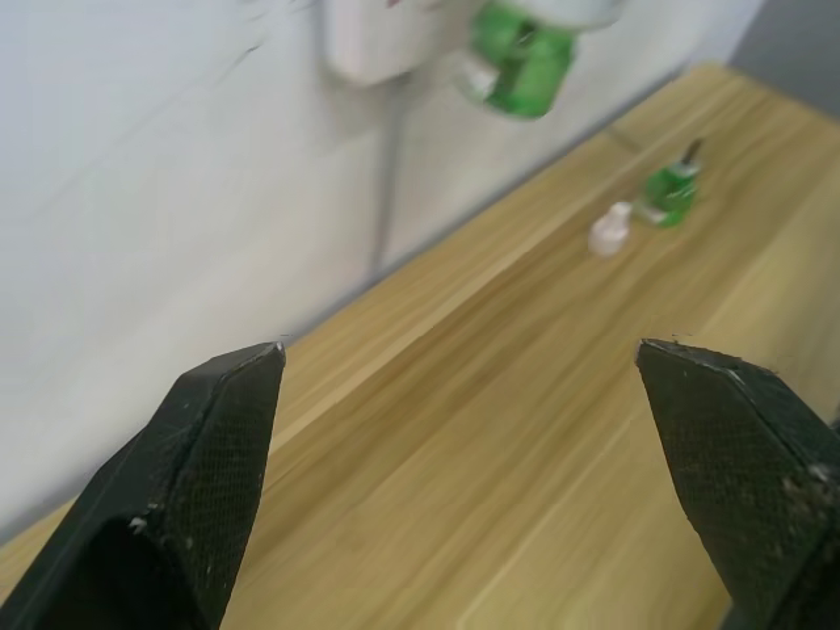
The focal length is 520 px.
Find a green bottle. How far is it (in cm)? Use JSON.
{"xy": [670, 196], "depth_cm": 43.0}
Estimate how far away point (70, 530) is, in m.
0.06
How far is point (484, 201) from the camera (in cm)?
45.0
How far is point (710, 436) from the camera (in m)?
0.08
